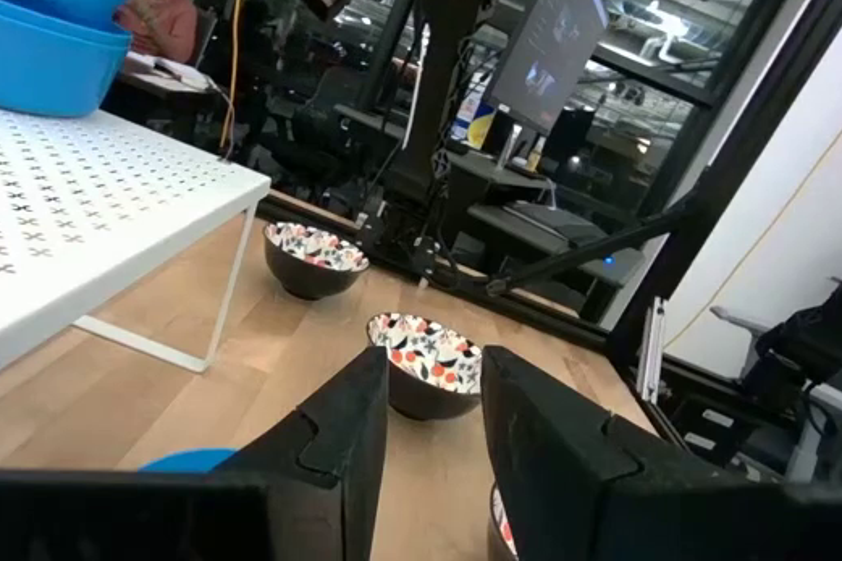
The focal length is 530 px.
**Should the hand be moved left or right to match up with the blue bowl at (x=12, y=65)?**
left

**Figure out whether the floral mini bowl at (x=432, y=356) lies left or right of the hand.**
right

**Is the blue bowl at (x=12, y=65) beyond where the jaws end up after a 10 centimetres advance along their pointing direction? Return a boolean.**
true

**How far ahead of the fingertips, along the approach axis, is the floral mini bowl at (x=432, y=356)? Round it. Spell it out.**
thirty-five centimetres

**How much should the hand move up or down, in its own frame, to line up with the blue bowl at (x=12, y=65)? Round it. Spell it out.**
up by seven centimetres

